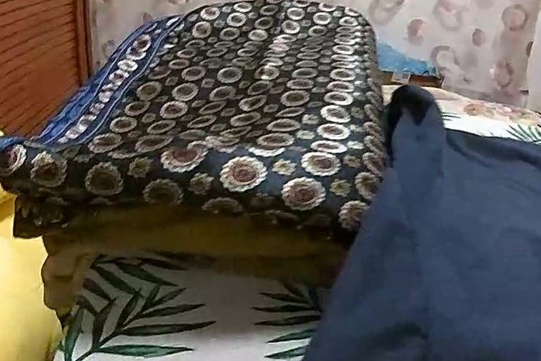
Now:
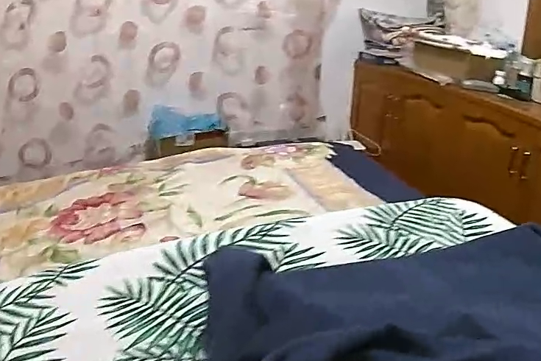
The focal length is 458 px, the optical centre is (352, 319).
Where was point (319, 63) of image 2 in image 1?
[531, 40]
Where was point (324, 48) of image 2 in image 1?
[537, 28]
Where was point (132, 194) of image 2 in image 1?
hidden
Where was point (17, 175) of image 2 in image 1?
hidden
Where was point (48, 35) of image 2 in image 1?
out of view
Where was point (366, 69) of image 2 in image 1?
out of view
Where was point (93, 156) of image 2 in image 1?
hidden
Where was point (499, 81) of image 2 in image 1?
out of view
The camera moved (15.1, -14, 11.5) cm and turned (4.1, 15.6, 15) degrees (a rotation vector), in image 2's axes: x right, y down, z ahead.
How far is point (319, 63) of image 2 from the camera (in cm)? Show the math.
Same point in image 1: (531, 40)
Lens distortion: too large to triangulate
Depth ≈ 199.3 cm
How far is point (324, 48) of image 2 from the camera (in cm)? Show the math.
Same point in image 1: (537, 28)
Lens distortion: too large to triangulate
Depth ≈ 201.0 cm
